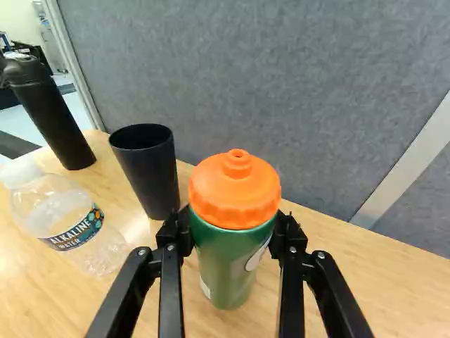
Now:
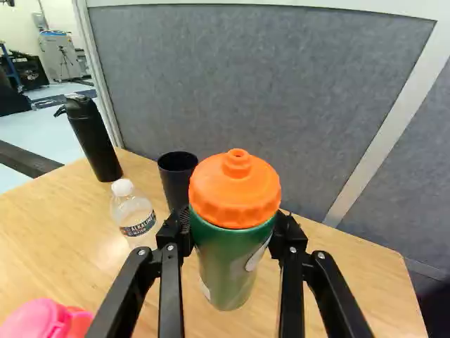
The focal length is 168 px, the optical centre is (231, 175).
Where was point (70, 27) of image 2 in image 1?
hidden
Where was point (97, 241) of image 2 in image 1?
[44, 247]
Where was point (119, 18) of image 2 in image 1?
out of view
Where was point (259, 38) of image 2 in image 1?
out of view
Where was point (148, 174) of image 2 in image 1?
hidden
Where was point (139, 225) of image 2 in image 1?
[68, 233]
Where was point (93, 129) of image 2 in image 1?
[45, 100]
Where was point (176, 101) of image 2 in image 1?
[154, 60]
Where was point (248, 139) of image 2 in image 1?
[250, 108]
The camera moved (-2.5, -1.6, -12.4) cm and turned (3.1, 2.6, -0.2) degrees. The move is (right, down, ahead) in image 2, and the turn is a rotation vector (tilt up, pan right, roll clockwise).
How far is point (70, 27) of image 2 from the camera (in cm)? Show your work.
Match in image 1: hidden, so can't triangulate
Depth: about 439.1 cm
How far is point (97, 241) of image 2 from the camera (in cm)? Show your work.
Match in image 1: (44, 247)
Lens distortion: too large to triangulate
Depth: about 37.7 cm
